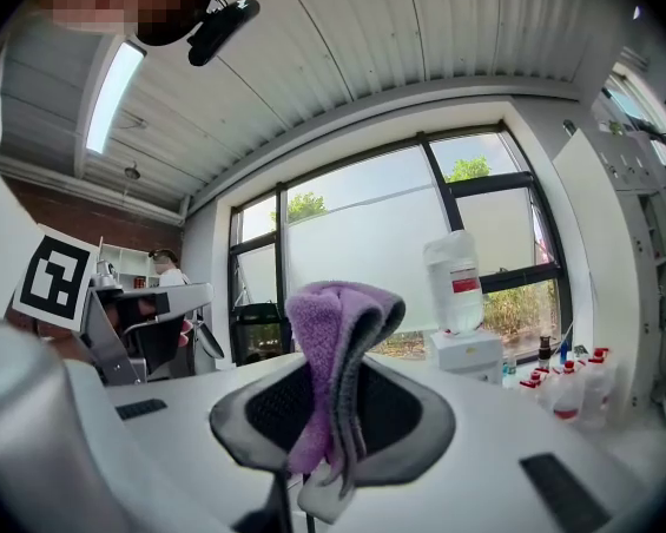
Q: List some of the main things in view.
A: cloth, table, windows, large water jug, plastic bottles
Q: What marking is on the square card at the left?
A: a blocky black-and-white marker pattern
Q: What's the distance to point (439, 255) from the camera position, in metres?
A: ~0.75 meters
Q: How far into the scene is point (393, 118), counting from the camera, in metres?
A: ~1.26 meters
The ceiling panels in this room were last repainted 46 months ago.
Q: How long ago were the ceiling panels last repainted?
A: 46 months ago
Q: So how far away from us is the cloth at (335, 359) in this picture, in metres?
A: ~0.09 meters
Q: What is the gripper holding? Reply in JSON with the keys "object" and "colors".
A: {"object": "cloth", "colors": ["purple", "grey"]}
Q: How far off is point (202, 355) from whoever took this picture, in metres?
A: ~1.60 meters
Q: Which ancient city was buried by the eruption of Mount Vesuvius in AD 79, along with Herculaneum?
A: Pompeii
